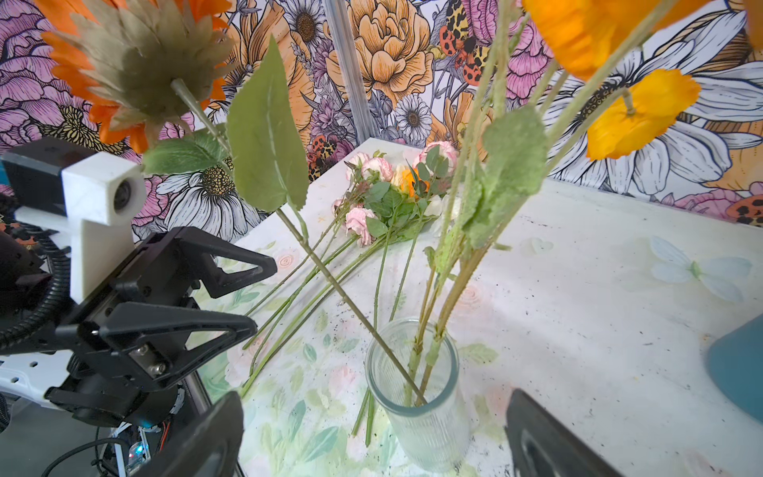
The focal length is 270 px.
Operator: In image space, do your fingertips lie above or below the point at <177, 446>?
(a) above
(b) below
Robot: a
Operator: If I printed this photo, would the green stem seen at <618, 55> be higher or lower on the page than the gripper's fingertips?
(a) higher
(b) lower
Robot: a
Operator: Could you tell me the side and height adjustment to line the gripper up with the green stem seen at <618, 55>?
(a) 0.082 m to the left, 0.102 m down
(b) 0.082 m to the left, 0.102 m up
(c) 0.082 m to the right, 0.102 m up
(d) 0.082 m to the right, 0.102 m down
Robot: c
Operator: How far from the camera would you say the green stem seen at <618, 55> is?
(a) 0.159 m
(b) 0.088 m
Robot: b
